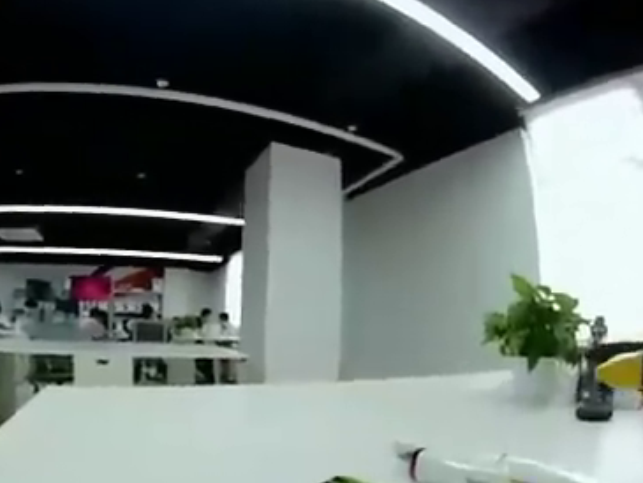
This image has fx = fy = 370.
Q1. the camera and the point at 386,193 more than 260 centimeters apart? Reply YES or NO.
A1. YES

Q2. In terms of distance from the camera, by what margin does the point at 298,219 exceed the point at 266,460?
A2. about 276 centimeters

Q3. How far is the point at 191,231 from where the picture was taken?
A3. about 535 centimeters

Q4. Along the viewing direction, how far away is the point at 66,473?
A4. about 30 centimeters

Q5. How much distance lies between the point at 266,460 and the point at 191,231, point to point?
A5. about 527 centimeters

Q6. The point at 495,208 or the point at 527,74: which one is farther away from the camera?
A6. the point at 495,208

